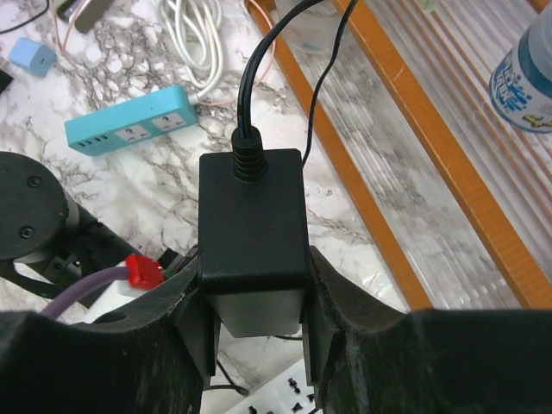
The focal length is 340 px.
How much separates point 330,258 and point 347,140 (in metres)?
0.14

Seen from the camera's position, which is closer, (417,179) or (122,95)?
(417,179)

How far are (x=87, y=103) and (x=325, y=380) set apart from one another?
1.715 ft

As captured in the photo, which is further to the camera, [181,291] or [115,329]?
[181,291]

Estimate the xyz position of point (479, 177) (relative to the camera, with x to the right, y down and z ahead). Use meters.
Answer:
(0.137, -0.022, 0.228)

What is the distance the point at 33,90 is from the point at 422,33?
0.53 meters

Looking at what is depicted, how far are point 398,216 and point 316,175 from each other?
10.6cm

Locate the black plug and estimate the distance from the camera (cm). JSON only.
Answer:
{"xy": [252, 233], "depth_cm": 9.3}

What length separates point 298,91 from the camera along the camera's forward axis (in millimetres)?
405

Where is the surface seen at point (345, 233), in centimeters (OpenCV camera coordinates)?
(7.7, 2.7, 38.9)

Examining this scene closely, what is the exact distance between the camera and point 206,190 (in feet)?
0.33

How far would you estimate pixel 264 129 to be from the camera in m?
0.43

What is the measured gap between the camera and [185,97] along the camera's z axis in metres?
0.41

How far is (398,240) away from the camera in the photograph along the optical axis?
37.8 cm

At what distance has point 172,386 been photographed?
0.236 feet

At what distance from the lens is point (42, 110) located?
485 millimetres

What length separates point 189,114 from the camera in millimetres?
417

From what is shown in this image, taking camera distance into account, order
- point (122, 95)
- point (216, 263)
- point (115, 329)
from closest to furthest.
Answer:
point (115, 329), point (216, 263), point (122, 95)
